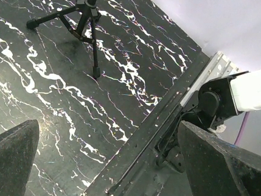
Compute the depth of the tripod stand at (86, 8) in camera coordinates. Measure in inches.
15.7 in
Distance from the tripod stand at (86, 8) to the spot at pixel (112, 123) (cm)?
20.5 cm
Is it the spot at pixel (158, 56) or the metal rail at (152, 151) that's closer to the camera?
The metal rail at (152, 151)
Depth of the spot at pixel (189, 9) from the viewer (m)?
0.653 m
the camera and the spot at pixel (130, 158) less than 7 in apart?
No
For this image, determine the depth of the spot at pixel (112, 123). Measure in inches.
16.9 in
